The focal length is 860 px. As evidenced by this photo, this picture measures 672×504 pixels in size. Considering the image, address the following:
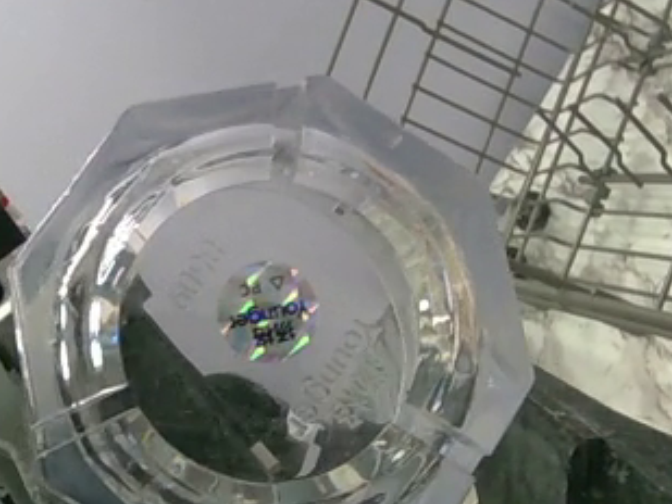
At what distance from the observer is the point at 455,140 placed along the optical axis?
2.956 feet

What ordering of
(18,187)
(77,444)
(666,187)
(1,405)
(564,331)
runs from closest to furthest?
(77,444) < (1,405) < (666,187) < (564,331) < (18,187)

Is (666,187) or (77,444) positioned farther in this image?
(666,187)

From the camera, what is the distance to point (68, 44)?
30.88 inches

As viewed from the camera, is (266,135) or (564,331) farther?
(564,331)

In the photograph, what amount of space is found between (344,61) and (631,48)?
272 mm

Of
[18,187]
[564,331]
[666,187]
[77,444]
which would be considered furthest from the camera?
[18,187]

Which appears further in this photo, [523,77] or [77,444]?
[523,77]

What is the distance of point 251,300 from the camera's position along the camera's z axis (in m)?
0.10

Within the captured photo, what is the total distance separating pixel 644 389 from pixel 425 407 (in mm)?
528

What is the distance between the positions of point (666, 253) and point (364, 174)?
1.858ft

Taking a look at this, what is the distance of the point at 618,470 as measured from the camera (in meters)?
0.09

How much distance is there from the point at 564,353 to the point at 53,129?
509 millimetres

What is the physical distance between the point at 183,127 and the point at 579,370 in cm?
60.4

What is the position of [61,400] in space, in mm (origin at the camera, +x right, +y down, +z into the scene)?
(-33, 18, 101)

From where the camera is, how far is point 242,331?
0.10 m

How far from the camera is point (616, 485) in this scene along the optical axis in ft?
0.30

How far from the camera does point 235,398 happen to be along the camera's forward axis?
0.10 metres

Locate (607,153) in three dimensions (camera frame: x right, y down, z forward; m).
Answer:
(0.222, -0.081, 0.729)

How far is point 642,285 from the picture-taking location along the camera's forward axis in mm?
633

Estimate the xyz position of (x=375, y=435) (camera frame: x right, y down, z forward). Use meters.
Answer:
(0.005, 0.023, 0.106)

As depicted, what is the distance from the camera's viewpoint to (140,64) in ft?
2.63
